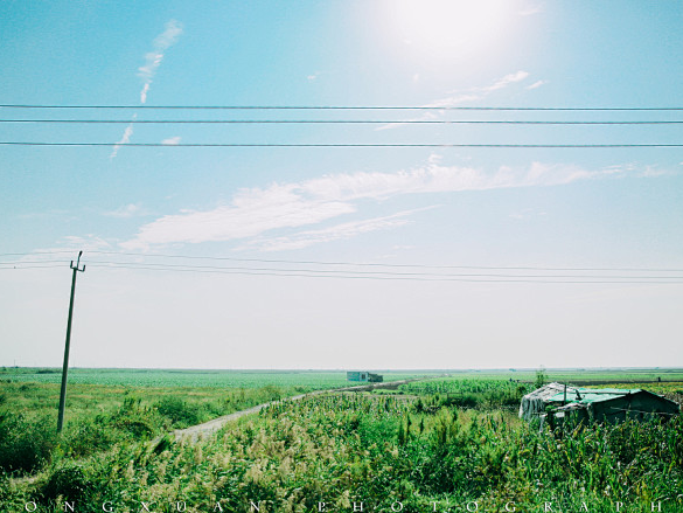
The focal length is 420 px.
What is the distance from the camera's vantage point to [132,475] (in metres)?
8.79

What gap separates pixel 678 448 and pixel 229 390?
6237 centimetres

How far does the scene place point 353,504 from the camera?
821cm

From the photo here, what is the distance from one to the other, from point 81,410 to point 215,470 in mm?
29118

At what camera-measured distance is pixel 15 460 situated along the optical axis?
1405 centimetres

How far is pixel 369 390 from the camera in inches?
2690

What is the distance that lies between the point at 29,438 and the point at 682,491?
18704 millimetres

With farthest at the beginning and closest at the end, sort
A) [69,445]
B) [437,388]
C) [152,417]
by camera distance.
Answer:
1. [437,388]
2. [152,417]
3. [69,445]

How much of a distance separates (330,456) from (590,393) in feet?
45.6

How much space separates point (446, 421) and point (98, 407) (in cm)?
3325

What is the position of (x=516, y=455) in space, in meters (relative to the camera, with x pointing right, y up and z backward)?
(4.05, -4.61, -9.69)

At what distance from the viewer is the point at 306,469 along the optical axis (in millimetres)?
8966

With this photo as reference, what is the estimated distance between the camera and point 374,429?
48.4ft

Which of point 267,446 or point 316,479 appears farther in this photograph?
point 267,446

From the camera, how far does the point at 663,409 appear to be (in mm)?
16824

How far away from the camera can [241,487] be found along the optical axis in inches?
328

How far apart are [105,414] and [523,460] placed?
73.2 feet

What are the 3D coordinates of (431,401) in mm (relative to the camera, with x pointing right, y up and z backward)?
(8655, -14025, -40389)

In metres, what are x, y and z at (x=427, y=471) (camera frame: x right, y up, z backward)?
(2.04, -5.09, -9.90)

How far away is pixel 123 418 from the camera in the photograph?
2156 centimetres

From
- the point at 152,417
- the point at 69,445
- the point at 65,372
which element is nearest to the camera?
the point at 69,445

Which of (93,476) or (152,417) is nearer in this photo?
(93,476)

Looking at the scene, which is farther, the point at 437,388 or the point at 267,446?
the point at 437,388
